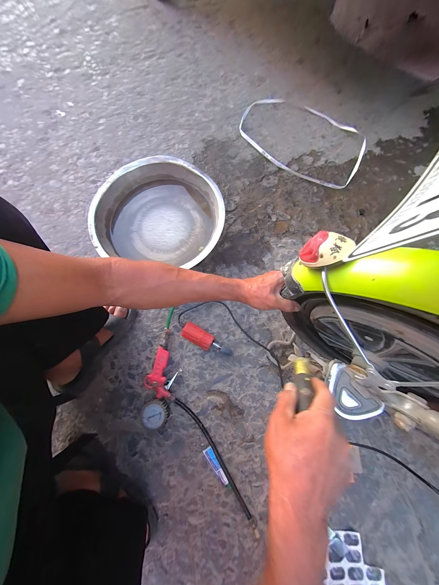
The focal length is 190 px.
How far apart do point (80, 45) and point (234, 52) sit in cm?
71.9

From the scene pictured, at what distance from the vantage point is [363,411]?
0.277m

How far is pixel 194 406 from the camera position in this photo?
0.505 m

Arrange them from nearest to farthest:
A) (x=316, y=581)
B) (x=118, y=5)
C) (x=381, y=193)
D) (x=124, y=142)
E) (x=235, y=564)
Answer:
1. (x=316, y=581)
2. (x=235, y=564)
3. (x=381, y=193)
4. (x=124, y=142)
5. (x=118, y=5)

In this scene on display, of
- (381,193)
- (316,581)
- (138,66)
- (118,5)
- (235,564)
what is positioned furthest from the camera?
(118,5)

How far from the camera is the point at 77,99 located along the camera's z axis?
0.790 metres

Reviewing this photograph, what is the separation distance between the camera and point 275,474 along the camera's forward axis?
0.642ft

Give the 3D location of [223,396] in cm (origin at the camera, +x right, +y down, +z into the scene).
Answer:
(1.1, 28.5, 50.9)

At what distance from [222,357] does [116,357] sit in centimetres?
30.3

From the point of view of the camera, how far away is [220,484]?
0.459 metres

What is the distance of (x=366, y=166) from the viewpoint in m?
0.683

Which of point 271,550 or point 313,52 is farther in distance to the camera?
point 313,52

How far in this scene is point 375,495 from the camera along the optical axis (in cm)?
45.4

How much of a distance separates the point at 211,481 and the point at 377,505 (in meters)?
0.403

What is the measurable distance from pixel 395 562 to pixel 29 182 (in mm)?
1513

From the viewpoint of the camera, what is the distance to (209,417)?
49.7cm

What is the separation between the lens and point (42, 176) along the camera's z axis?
0.690m

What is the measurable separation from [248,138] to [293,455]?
934mm

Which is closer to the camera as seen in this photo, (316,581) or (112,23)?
(316,581)

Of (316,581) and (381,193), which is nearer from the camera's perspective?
(316,581)

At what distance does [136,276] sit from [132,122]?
83.0 centimetres

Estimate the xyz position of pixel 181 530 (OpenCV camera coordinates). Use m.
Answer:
(-0.091, 0.569, 0.445)

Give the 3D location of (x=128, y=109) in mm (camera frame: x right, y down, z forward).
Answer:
(-372, -752, 765)
